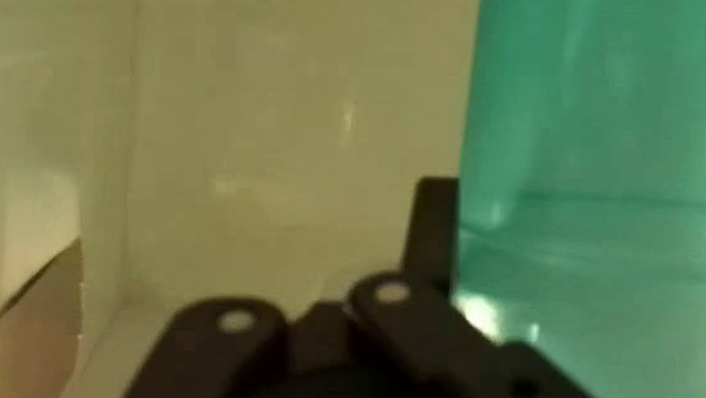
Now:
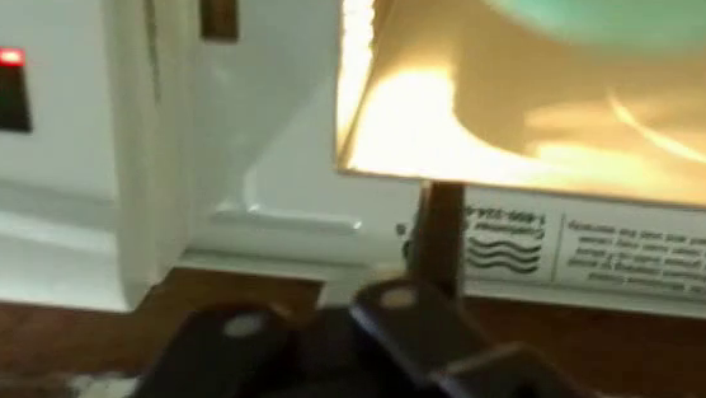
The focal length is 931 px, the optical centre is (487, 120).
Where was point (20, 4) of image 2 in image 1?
out of view
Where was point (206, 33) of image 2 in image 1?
out of view
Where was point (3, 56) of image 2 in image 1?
out of view
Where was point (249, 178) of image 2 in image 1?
out of view
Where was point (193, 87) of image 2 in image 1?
out of view
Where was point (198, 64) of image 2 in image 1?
out of view
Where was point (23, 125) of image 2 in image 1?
out of view
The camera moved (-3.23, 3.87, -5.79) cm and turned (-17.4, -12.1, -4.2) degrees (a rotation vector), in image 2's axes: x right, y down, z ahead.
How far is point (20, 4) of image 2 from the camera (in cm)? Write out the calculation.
In image 1: out of view, so can't triangulate
Estimated depth ≈ 18.8 cm
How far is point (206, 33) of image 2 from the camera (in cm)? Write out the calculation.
In image 1: out of view, so can't triangulate
Estimated depth ≈ 22.0 cm
